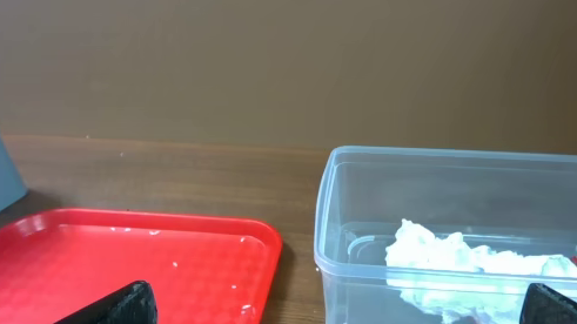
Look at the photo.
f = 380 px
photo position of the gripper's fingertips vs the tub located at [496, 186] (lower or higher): Lower
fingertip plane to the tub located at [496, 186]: 28 cm
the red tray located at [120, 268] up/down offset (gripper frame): Down 18 cm
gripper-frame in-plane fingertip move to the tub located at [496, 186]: Right 16 cm, then down 12 cm
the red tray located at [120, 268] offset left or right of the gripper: Left 21 cm
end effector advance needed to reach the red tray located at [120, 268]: 22 cm
